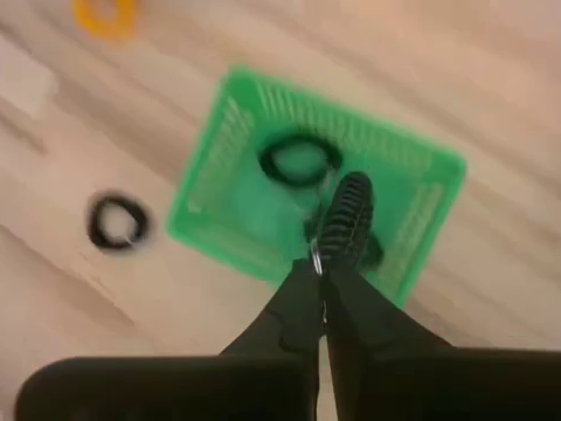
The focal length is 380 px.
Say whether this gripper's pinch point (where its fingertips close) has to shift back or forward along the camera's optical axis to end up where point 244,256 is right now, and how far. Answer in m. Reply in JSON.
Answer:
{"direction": "forward", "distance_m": 0.144}

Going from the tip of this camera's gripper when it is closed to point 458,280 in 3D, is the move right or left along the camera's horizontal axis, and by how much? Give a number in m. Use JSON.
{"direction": "right", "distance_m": 0.117}

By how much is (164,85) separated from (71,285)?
0.18 metres

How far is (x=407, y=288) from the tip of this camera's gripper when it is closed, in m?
0.13

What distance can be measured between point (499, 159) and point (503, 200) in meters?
0.03

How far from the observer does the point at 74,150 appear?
0.31 meters

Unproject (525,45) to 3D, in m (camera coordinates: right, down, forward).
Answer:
(0.170, -0.114, 0.260)

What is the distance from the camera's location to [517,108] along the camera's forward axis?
262mm

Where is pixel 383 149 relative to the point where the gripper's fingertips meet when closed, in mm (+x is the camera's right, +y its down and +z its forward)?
(56, -59, 137)

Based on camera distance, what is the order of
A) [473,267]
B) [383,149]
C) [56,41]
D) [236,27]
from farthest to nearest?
[56,41], [236,27], [473,267], [383,149]

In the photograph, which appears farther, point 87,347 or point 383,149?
point 87,347

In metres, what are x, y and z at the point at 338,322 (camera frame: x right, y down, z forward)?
(0.012, 0.023, 0.079)

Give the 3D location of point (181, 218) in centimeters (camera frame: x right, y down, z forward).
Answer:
(-6.3, 0.5, 24.3)

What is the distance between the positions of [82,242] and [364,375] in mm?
304

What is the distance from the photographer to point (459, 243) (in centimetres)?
26.9

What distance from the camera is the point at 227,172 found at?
276mm

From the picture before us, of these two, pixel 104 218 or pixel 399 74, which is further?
pixel 104 218

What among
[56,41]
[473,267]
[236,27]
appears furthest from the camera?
[56,41]

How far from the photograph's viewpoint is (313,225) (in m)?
0.28

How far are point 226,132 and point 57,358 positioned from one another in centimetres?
24.2

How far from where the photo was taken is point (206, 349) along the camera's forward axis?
0.30m

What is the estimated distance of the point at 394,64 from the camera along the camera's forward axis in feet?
0.90

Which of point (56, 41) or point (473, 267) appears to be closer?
point (473, 267)

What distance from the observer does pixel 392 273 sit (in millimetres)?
249

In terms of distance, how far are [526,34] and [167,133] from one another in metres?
0.27

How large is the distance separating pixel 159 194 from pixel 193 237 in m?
0.08

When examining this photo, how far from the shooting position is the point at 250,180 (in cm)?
28.8
